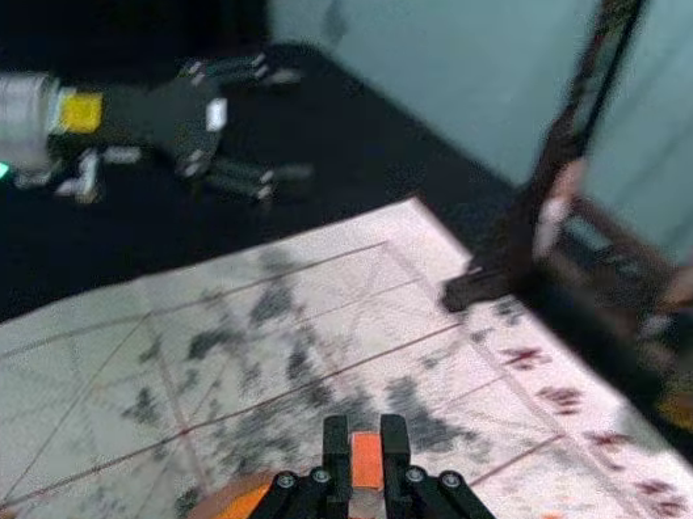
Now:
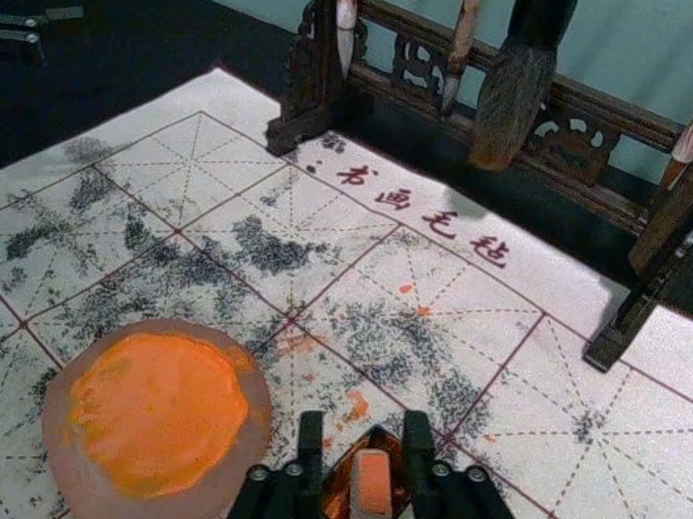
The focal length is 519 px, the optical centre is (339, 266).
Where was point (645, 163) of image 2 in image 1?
out of view
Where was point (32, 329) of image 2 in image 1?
[190, 439]
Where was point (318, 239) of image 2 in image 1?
[470, 423]
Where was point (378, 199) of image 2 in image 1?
[543, 395]
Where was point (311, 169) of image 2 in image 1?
[480, 337]
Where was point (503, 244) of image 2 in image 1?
[679, 498]
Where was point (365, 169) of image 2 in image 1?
[537, 352]
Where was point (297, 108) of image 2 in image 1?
[482, 271]
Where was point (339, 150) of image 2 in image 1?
[513, 321]
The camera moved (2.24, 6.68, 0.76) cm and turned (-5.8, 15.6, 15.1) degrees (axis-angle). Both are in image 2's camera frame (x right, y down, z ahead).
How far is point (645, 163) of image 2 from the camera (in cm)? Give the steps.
Match in image 1: out of view, so can't triangulate
Estimated depth ≈ 36.4 cm
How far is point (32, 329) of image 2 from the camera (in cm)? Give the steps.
Match in image 1: (190, 439)
Lens distortion: small
With the camera's turn undone = (190, 439) rotated by (5.8, -15.6, -15.1) degrees = (80, 453)
Parallax in y = 453 - 329 = 124 px
Pixels from centre = 453 - 266 = 187 px
Depth = (focal length × move down - pixels from centre × move ahead) / parallax = (519 × 6.68 - 187 × 0.76) / 124 = (3466.92 - 142.12) / 124 = 3324.8 / 124 = 26.8 cm
